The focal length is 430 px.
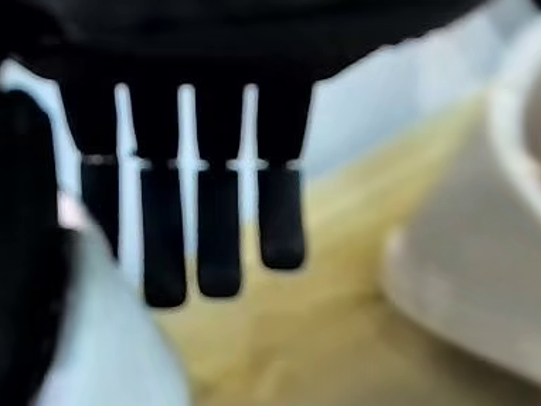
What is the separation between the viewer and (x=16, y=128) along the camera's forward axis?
0.064m

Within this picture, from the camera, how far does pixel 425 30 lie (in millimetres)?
62

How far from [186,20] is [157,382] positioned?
0.076 meters

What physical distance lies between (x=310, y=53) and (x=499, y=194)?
0.299ft

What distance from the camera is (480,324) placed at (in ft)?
0.455

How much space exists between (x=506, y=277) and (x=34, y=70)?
0.435ft

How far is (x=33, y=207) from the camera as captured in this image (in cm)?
7.1

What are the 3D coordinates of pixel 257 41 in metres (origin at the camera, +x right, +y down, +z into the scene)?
(-0.002, -0.023, 0.060)

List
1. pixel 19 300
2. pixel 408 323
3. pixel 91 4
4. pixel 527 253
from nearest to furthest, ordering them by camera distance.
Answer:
pixel 91 4 < pixel 19 300 < pixel 527 253 < pixel 408 323

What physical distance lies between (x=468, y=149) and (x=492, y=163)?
14 millimetres

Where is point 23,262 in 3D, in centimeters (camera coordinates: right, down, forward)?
(-4.3, 1.0, 7.0)

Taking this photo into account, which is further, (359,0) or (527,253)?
(527,253)

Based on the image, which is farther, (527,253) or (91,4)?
(527,253)

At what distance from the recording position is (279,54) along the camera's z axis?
0.209ft

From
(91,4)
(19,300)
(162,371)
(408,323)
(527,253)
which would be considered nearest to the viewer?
(91,4)

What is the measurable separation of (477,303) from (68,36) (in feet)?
0.439

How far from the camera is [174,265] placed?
110mm

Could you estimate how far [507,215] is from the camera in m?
0.131

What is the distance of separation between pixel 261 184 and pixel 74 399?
66 mm

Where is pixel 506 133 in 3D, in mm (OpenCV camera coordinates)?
(67, -21, 133)

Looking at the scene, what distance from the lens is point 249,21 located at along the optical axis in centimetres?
5.6

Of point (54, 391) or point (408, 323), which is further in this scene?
point (408, 323)

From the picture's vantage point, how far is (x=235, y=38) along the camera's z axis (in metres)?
0.059
